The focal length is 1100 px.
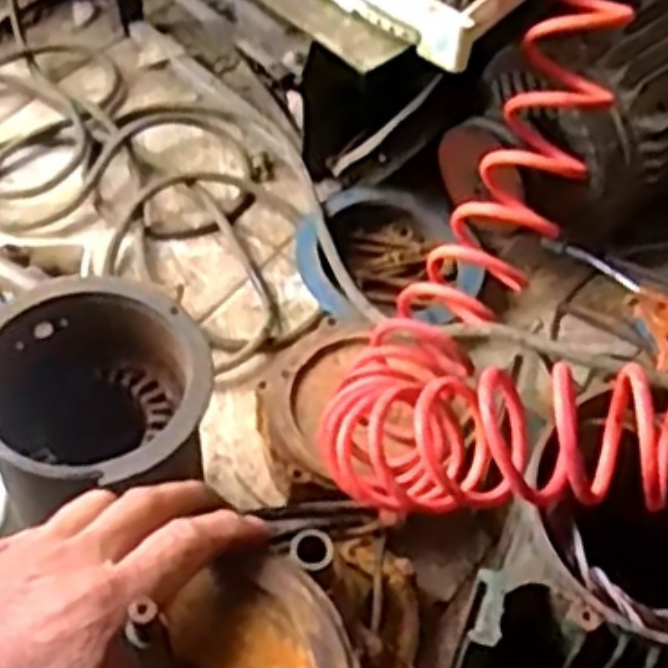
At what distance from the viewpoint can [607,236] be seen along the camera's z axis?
3.264 feet

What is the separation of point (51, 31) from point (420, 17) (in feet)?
1.85

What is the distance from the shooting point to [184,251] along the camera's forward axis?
1.02 meters

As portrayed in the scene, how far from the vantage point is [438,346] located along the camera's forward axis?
79.5 centimetres

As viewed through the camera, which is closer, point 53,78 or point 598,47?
point 598,47

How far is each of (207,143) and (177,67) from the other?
121 mm

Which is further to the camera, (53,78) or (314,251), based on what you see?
(53,78)

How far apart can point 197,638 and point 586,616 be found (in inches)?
8.97

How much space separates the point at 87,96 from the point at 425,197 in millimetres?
373

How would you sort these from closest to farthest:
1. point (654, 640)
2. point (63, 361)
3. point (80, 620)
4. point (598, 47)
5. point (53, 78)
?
1. point (80, 620)
2. point (654, 640)
3. point (63, 361)
4. point (598, 47)
5. point (53, 78)

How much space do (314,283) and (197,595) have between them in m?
0.48

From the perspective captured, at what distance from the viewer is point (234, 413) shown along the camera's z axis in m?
0.90

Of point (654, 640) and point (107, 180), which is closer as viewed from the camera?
point (654, 640)

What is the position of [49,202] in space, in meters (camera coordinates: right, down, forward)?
(-0.267, -0.123, 1.044)

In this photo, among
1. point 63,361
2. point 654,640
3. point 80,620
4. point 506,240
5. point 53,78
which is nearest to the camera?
point 80,620

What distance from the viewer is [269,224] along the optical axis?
1.04 m

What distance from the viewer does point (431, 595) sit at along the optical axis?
802 mm

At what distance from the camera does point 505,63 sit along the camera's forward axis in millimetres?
956

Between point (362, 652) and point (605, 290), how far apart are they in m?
0.41

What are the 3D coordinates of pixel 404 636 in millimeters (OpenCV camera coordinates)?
(49, 212, 762)

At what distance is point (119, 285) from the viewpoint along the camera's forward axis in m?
0.73

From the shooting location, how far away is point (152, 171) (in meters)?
1.08

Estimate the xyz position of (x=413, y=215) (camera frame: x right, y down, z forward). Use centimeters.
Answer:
(7.4, -11.1, 102.2)
